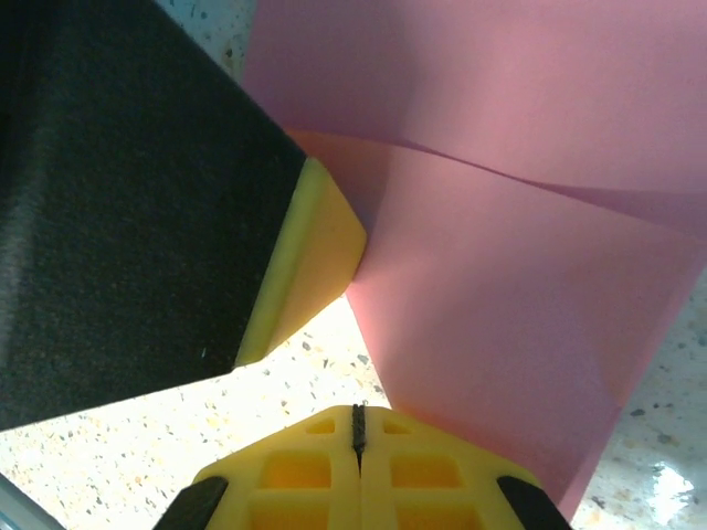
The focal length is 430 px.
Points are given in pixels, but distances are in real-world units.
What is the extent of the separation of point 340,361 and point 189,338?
5.6 centimetres

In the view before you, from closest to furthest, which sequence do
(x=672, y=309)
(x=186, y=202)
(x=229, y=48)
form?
(x=186, y=202), (x=672, y=309), (x=229, y=48)

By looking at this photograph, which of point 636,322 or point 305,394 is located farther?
point 305,394

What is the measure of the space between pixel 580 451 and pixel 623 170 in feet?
0.19

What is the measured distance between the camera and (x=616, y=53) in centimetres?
7.2

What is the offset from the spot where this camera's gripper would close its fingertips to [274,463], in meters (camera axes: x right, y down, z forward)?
(-0.014, -0.003, -0.023)

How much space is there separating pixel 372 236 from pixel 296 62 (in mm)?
44

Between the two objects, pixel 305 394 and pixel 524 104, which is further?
pixel 305 394

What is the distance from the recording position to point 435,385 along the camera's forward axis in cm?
10.1

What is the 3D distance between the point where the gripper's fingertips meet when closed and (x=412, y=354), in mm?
21

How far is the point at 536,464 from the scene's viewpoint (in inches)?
3.70

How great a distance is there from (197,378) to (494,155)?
0.07 m

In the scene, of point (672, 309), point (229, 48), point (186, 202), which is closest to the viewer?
point (186, 202)

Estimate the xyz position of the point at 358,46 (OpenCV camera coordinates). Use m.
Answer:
(0.001, -0.047, 0.091)

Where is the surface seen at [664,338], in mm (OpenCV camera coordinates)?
(57, 13, 78)

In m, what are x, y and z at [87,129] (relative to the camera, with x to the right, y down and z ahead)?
(-0.028, -0.015, 0.045)

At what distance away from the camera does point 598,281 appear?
8.1 centimetres

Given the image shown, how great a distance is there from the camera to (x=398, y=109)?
3.57 inches

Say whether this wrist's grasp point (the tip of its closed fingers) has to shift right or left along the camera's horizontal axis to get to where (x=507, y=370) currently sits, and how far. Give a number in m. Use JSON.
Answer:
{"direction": "right", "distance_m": 0.031}

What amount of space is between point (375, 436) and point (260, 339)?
0.089ft

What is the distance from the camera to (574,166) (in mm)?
79

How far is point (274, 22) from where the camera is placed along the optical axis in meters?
0.10

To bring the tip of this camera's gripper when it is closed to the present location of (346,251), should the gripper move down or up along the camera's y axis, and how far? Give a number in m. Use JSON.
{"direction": "up", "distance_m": 0.038}

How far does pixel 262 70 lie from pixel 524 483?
0.327ft

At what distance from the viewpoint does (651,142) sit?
0.239ft

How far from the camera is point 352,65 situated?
93mm

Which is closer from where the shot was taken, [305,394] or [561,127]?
[561,127]
